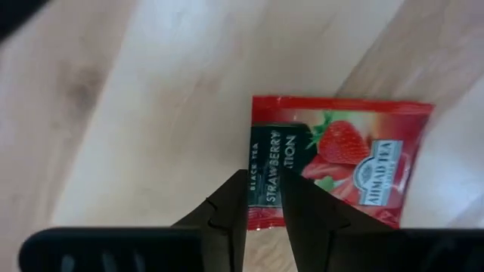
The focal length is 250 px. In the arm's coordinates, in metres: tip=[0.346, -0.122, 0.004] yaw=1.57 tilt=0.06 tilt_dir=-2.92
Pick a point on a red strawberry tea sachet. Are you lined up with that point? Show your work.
Red strawberry tea sachet: pixel (333, 160)
Going straight down, the gripper lands at: (265, 178)
Gap right in the picture ≈ 0.030 m
Gap up in the picture ≈ 0.008 m
Picture right, in the arm's axes = (cos(yaw), sin(yaw)) = (cos(1.57), sin(1.57)) = (0.001, 1.000)
Picture up, in the arm's axes = (-sin(yaw), cos(yaw)) = (-1.000, 0.001)
Move = gap right · picture right + gap up · picture up = 0.030 · (0.001, 1.000) + 0.008 · (-1.000, 0.001) = (-0.008, 0.030) m
New position = tip + move = (0.346, -0.122) + (-0.008, 0.030) = (0.338, -0.092) m
Length of the move = √((-0.008)² + 0.030²) = 0.031 m
Lined up (within 0.02 m)? 0.031 ≥ 0.02, so no
